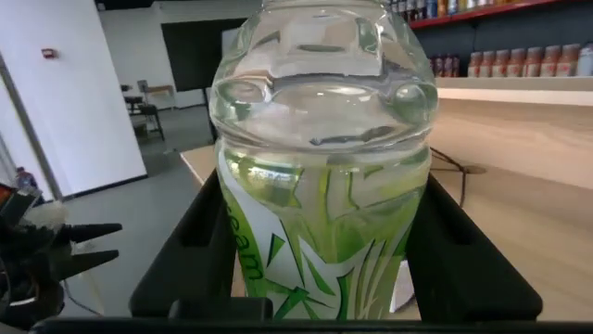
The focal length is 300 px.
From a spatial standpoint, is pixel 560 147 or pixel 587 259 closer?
pixel 587 259

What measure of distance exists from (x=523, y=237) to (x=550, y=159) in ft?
0.604

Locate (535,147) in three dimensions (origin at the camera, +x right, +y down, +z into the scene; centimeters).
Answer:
(42.6, -3.3, 53.3)

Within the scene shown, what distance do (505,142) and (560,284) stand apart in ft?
1.016

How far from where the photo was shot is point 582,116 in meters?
0.463

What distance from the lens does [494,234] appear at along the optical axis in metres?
0.443

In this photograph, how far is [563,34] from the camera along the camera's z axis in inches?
63.81

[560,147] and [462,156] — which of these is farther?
[462,156]

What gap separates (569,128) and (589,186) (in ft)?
0.317

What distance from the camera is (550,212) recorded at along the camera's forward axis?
18.43 inches

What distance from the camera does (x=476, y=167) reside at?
632 millimetres

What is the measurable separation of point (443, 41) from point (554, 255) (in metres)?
2.201

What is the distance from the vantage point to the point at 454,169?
0.656 m

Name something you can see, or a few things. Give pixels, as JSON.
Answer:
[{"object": "bottle", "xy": [319, 186]}]

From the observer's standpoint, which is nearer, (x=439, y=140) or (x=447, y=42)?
(x=439, y=140)

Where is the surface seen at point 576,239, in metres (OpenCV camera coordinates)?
(0.380, 0.099, 0.405)

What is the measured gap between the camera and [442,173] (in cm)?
65.2

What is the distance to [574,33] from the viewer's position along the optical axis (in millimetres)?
1588
